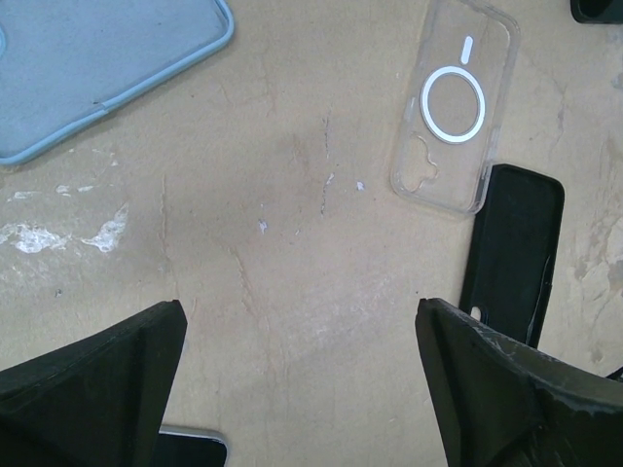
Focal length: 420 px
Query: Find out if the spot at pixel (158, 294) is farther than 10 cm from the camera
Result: yes
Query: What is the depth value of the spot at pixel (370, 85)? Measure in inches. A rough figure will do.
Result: 11
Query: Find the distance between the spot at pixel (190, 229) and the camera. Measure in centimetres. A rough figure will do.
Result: 25
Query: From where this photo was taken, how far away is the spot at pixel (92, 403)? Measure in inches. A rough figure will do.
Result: 4
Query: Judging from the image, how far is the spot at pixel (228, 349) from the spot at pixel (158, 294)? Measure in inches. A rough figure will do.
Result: 2
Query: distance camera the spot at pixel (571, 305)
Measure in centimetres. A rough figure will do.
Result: 35
